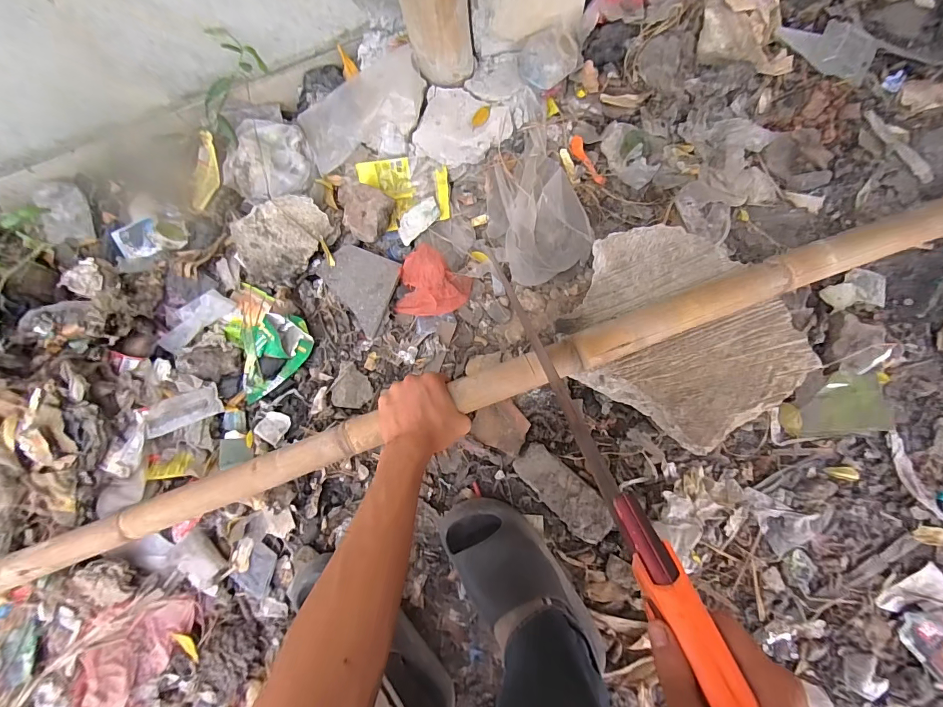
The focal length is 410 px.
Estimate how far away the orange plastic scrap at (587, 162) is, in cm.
65.2
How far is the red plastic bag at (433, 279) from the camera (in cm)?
65.0
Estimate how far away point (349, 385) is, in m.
0.650
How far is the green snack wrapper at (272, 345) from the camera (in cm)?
69.8
